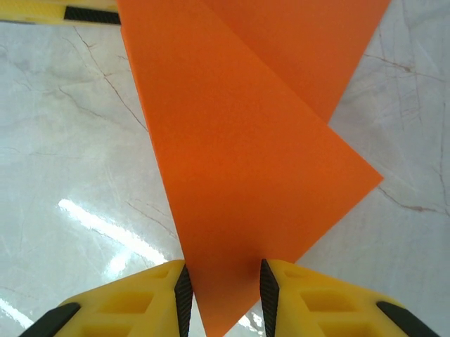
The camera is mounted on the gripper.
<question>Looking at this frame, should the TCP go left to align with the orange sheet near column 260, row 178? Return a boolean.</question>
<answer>False</answer>
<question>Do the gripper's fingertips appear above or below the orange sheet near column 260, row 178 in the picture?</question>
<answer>Below.</answer>
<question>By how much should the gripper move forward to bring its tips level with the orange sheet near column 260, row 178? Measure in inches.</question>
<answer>1.0 inches.</answer>
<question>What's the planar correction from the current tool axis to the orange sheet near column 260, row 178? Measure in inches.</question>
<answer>0.5 inches to the right; 0.9 inches up.</answer>
